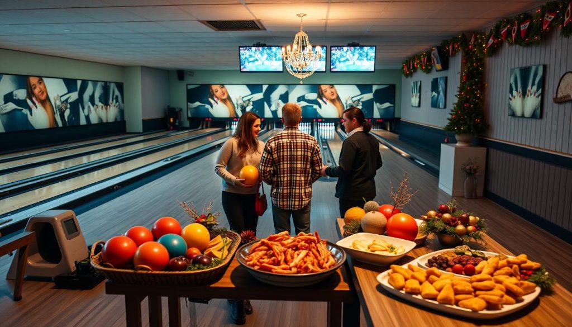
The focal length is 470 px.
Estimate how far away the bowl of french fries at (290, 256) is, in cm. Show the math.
Opposite edges: (236, 258), (346, 258)
True span ≈ 38.1 cm
Apparent span = 346 - 236 = 110 px
Distance from the camera = focal length × true span / apparent span = 470 × 38.1 / 110 = 162.8 cm
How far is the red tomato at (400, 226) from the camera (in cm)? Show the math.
Opposite edges: (385, 226), (418, 226)
True span ≈ 13.4 cm
Apparent span = 418 - 385 = 33 px
Distance from the camera = focal length × true span / apparent span = 470 × 13.4 / 33 = 190.8 cm
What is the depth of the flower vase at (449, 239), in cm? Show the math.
Opposite edges: (437, 238), (463, 243)
True span ≈ 10.7 cm
Apparent span = √((463 - 437)² + (243 - 238)²) = 26 px
Distance from the camera = focal length × true span / apparent span = 470 × 10.7 / 26 = 193.4 cm
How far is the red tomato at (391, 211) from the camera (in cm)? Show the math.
Opposite edges: (378, 208), (401, 211)
True span ≈ 10.4 cm
Apparent span = √((401 - 378)² + (211 - 208)²) = 23 px
Distance from the camera = focal length × true span / apparent span = 470 × 10.4 / 23 = 212.5 cm
